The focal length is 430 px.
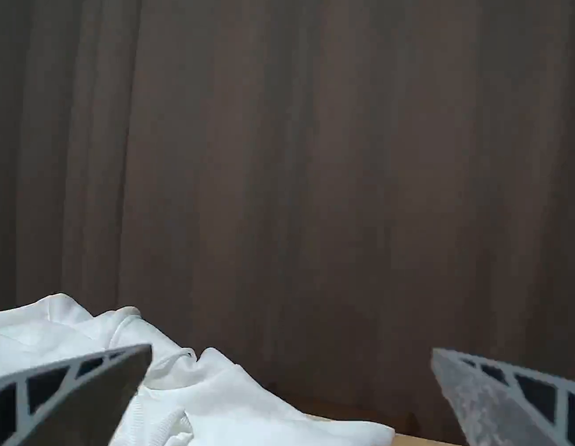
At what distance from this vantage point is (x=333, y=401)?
105.9cm

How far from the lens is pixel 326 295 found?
1.031 m

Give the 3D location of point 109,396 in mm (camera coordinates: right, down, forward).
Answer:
(-38, 37, 89)

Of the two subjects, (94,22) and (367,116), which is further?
(94,22)

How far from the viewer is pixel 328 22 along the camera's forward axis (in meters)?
0.958

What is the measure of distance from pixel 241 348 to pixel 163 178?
479 millimetres

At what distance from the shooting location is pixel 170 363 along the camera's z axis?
421mm

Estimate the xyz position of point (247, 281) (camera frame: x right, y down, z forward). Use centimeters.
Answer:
(-10.0, 14.4, 106.1)

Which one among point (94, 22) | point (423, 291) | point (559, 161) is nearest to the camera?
point (559, 161)

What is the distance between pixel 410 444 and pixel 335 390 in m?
0.668

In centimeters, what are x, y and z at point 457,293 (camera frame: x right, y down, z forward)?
(38.2, 15.8, 94.6)

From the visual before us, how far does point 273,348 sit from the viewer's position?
1.086 m

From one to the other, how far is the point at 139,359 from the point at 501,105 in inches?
37.60

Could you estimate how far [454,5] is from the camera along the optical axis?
88.2 centimetres

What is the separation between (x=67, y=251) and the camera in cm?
114.3

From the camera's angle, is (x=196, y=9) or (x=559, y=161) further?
(x=196, y=9)

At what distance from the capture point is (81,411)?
0.079 m

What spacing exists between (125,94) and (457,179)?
2.754 ft

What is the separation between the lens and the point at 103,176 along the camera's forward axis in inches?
43.40

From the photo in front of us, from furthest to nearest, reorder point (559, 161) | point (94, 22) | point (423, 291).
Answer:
point (94, 22) > point (423, 291) > point (559, 161)

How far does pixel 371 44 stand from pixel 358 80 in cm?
8.4

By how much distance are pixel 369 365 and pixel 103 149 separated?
864 millimetres
